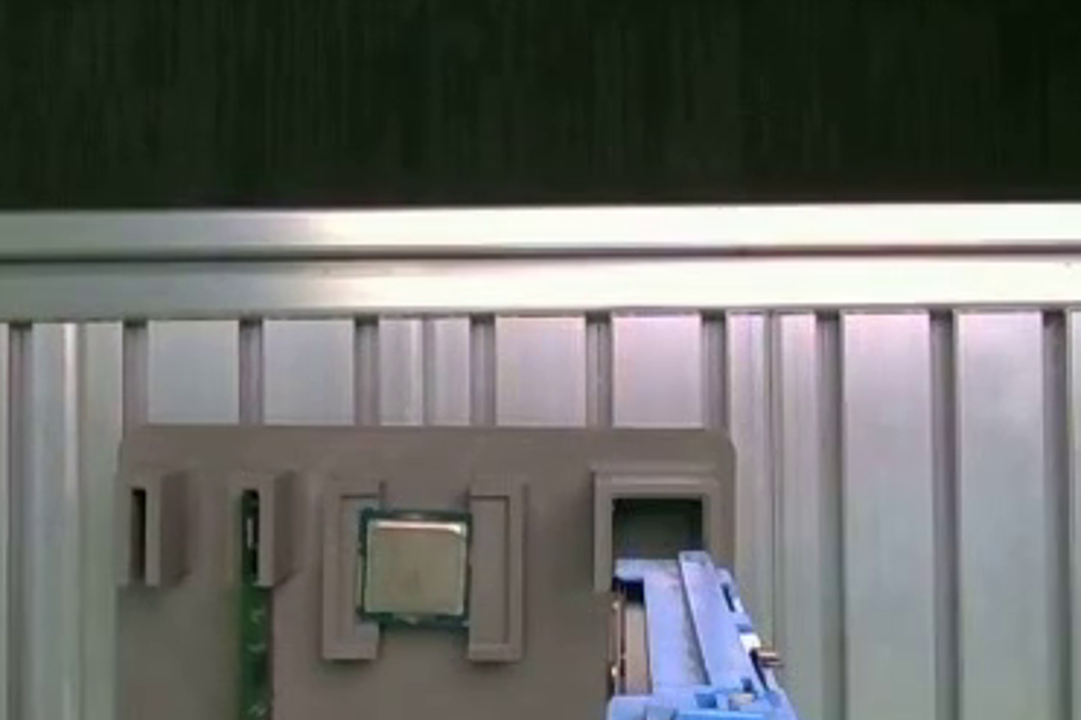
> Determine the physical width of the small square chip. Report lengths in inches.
The small square chip has a width of 1.3 inches.
